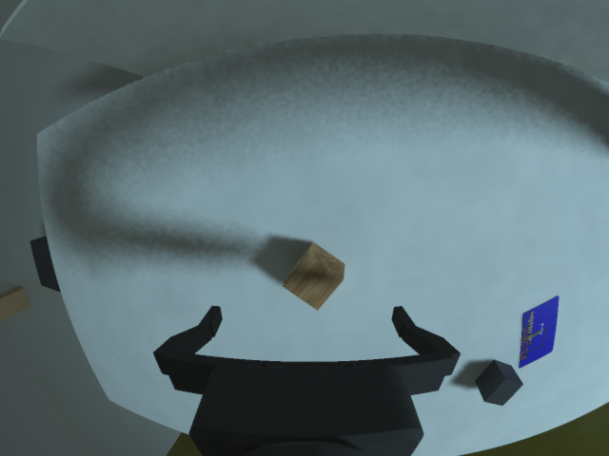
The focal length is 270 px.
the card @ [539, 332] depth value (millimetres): 207
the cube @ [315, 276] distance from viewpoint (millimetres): 199
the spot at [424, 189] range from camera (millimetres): 203
